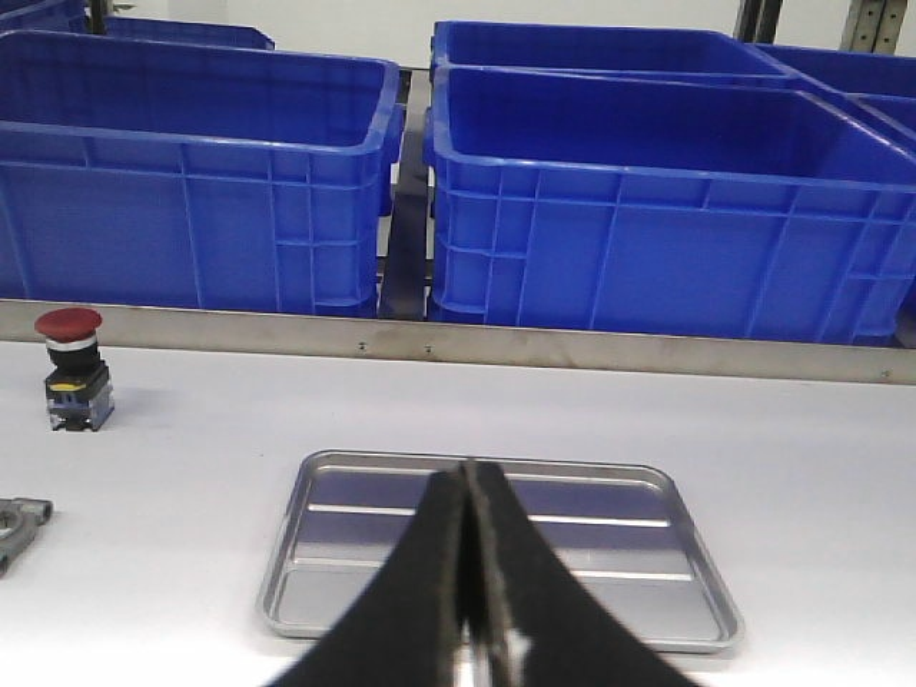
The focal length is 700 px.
Whether the tray seen at column 308, row 500 is to the gripper's right. Answer yes or no.
Answer: No
How far into the scene is the tray seen at column 308, row 500, counting from the camera?
Answer: 16.6 inches
